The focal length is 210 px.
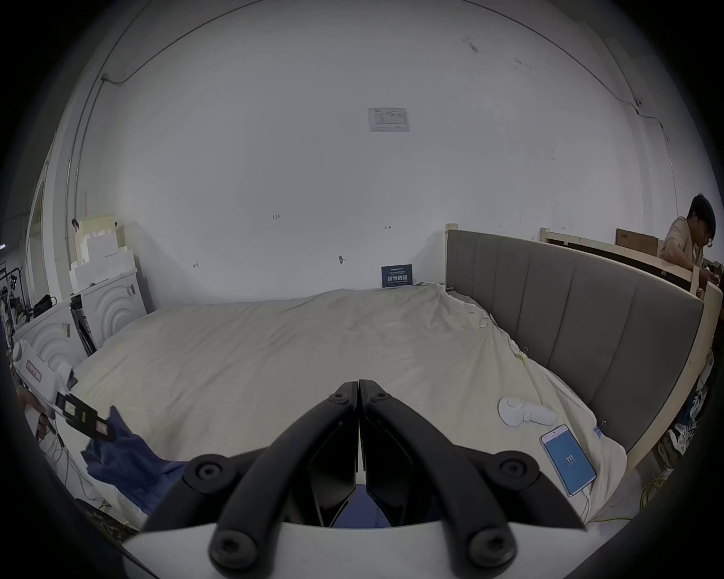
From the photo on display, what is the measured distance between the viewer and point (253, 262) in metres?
1.165

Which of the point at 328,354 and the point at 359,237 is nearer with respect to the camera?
the point at 328,354

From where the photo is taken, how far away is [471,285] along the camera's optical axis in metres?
0.828

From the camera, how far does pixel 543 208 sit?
112.5 centimetres

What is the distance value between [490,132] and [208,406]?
1.878 meters

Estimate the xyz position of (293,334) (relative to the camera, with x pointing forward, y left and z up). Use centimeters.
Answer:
(74.5, 25.0, -16.3)

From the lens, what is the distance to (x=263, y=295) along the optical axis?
1229 mm

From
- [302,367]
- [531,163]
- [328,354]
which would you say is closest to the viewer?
[302,367]

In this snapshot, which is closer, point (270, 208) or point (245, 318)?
point (245, 318)

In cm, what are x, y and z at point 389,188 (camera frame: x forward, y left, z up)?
(108.5, -14.7, 55.6)

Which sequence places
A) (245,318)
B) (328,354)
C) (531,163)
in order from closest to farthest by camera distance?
(328,354) < (245,318) < (531,163)

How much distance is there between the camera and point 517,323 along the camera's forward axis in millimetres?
530

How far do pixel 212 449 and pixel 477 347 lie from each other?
70.9cm

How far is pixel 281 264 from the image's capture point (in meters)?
1.181

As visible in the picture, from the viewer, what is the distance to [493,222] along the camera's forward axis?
45.61 inches

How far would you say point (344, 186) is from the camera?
3.513 feet

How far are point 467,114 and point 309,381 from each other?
1.608 meters

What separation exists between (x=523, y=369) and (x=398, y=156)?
1.141 m

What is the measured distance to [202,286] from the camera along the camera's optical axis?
1.187 metres

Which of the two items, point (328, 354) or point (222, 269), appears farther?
point (222, 269)

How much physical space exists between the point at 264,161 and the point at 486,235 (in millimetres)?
1185

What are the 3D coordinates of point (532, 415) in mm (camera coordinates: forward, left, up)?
(290, -340, -251)

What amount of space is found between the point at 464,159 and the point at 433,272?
2.391 ft
